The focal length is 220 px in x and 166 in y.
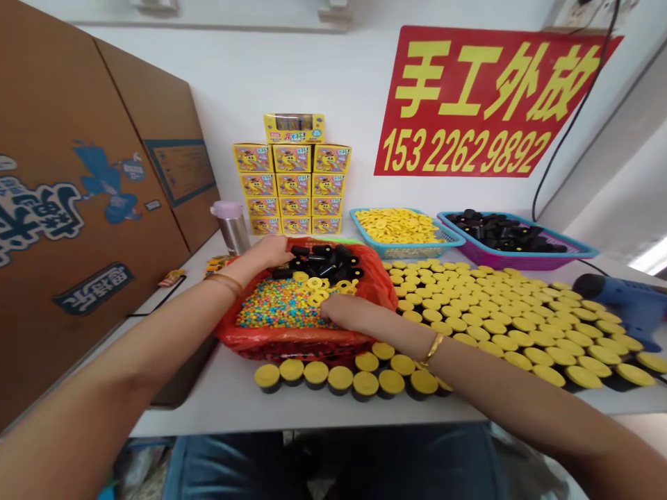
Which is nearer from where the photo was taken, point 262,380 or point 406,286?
point 262,380

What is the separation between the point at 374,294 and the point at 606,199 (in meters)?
0.973

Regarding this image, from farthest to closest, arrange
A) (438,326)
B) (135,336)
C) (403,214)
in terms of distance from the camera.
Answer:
(403,214)
(438,326)
(135,336)

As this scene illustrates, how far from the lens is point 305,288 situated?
45.6cm

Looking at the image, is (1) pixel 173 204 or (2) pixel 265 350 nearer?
(2) pixel 265 350

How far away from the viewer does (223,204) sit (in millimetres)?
521

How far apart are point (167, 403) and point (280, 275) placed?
1.022ft

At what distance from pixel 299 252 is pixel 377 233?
25.2 centimetres

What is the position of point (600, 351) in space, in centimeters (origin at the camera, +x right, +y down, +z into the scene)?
(39.9, 20.4, 35.0)

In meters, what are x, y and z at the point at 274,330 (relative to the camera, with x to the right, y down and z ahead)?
(-0.081, 0.145, 0.293)

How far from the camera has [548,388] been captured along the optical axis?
0.698 feet

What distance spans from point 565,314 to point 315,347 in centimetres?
45.9

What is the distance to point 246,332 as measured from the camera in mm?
287

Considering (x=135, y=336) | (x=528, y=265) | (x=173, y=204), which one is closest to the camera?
(x=135, y=336)

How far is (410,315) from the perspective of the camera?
15.45 inches

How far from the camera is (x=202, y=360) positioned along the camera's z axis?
32.2 centimetres

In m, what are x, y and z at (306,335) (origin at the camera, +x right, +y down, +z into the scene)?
(-0.036, 0.150, 0.289)

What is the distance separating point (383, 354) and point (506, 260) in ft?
1.532

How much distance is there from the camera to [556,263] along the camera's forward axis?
594mm

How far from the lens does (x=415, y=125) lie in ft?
2.371

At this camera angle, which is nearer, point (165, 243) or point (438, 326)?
point (438, 326)

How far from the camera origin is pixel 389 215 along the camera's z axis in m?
0.731

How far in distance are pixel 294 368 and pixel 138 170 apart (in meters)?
0.537
